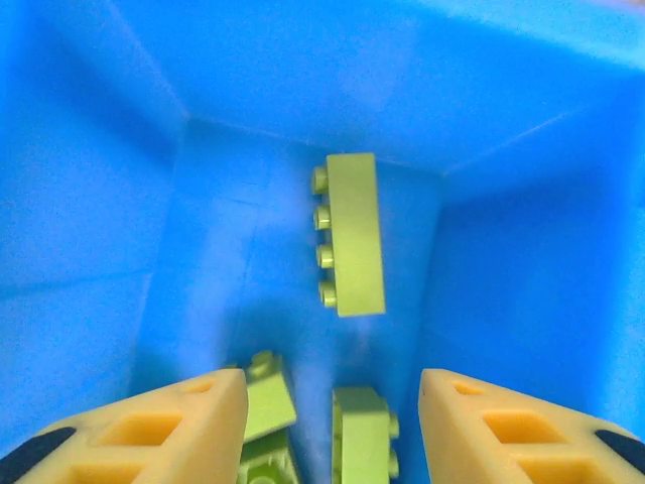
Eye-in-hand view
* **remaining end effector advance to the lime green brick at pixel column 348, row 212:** 0.075 m.
